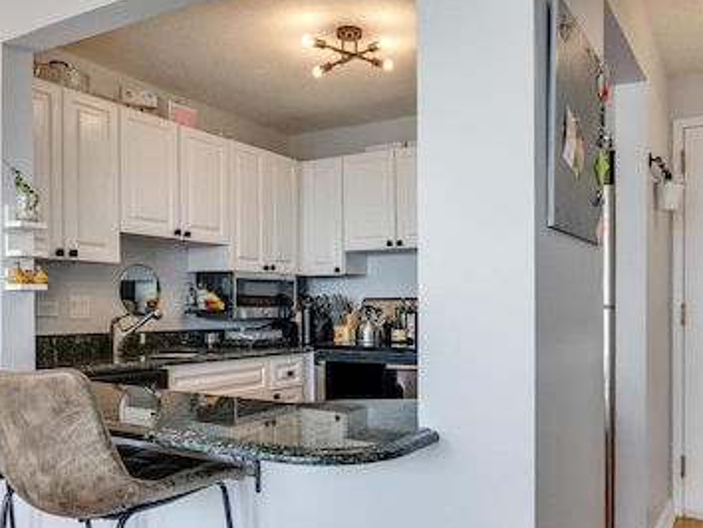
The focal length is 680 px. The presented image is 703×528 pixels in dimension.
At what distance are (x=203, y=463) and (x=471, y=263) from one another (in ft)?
2.77

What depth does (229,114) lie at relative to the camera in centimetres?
449

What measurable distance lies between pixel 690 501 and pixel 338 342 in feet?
7.34

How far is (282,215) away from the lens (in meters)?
4.43

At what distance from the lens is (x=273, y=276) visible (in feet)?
14.9

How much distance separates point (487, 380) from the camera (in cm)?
146

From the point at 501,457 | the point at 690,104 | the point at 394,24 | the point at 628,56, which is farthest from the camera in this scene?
the point at 690,104

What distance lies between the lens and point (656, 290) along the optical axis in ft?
10.3

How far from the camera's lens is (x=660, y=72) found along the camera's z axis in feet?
10.7

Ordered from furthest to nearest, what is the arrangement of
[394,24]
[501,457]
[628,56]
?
1. [394,24]
2. [628,56]
3. [501,457]

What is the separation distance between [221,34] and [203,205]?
39.2 inches

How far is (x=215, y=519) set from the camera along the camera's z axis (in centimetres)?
182

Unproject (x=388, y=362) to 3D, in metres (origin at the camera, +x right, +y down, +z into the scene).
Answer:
(0.21, 0.57, 3.87)

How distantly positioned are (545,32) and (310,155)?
3.61m

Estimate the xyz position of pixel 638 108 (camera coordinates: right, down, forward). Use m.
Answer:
(1.21, -0.65, 2.87)

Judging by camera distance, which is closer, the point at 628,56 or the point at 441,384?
the point at 441,384

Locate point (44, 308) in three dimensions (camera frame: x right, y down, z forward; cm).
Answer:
(-149, 22, 332)

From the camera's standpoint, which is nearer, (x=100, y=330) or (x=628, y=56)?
(x=628, y=56)

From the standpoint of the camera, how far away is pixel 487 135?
1.49 metres

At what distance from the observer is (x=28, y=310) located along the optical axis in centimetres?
249

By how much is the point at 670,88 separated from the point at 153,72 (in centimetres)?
275

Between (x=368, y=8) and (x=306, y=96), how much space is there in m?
1.26

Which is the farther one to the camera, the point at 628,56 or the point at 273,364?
the point at 273,364
